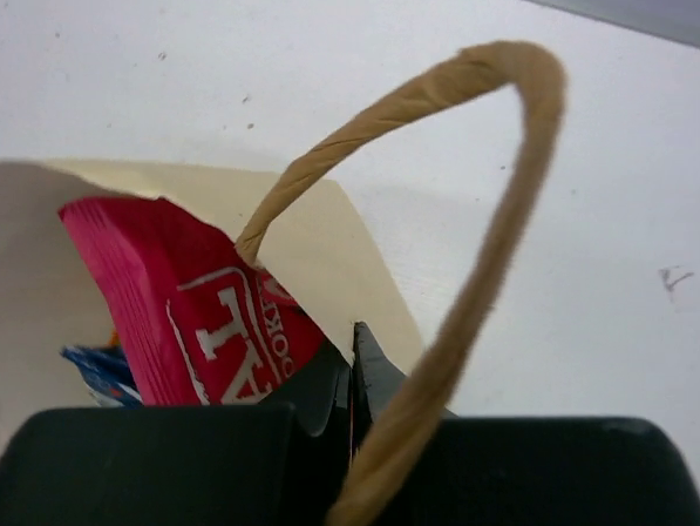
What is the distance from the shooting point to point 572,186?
0.455 metres

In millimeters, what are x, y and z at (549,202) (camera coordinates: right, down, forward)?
(196, -59, 450)

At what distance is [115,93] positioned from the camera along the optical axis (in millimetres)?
431

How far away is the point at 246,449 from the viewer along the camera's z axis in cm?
3.2

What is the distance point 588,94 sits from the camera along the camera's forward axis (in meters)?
0.469

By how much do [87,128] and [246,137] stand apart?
0.478 feet

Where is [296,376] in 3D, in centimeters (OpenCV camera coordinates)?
(-1.1, 2.4, 9.8)

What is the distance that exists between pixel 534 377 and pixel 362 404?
393 millimetres

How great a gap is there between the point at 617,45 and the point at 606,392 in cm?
35.7

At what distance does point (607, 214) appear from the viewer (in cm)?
45.4

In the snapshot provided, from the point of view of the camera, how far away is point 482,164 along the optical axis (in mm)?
450

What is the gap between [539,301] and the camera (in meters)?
0.437

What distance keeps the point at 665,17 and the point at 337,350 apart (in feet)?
1.927

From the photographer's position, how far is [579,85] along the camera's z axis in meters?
0.469

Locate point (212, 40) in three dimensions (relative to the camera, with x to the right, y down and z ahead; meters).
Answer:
(-0.133, -0.215, 0.446)

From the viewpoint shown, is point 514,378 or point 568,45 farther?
point 568,45

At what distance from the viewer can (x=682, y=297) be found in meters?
0.449

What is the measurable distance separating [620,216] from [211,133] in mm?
408

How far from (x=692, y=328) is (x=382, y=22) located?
0.432 meters
